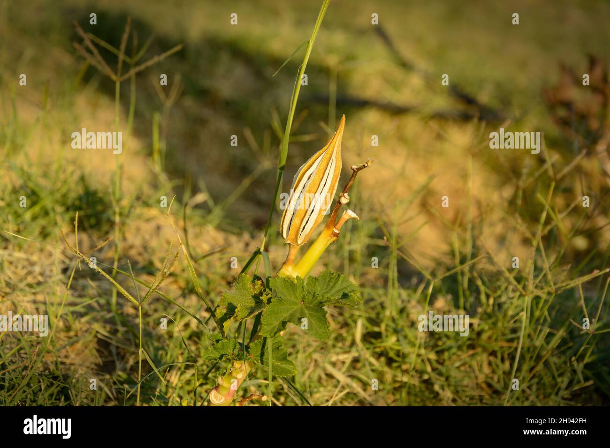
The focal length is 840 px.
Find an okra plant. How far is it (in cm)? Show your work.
Position in the image: (290, 279)
Edge pixels: (229, 403), (343, 115)
Apparent size = sqrt((343 - 229)**2 + (403 - 115)**2) = 310 px
Physical size ~ 26.8 cm
Distance from the camera = focal length * physical size / apparent size = 840 * 26.8 / 310 = 72.6 cm
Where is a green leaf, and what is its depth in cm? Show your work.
Position in the image: (294, 309)
Edge pixels: (272, 300), (327, 322)
Apparent size = sqrt((327 - 272)**2 + (322 - 300)**2) = 59 px
Physical size ~ 5.0 cm
Distance from the camera = focal length * physical size / apparent size = 840 * 5.0 / 59 = 71.2 cm
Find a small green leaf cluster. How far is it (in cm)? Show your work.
Position in the image: (278, 314)
Edge pixels: (203, 354), (353, 283)
Apparent size = sqrt((353 - 203)**2 + (354 - 283)**2) = 166 px
Physical size ~ 14.2 cm
Distance from the camera = focal length * physical size / apparent size = 840 * 14.2 / 166 = 71.9 cm
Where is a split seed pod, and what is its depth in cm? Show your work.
Position in the image: (313, 190)
Edge pixels: (290, 243), (345, 116)
Apparent size = sqrt((345 - 290)**2 + (243 - 116)**2) = 138 px
Physical size ~ 11.9 cm
Distance from the camera = focal length * physical size / apparent size = 840 * 11.9 / 138 = 72.4 cm
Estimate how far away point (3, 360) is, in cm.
81.2
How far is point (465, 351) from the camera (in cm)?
95.9
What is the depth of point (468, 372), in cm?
94.3
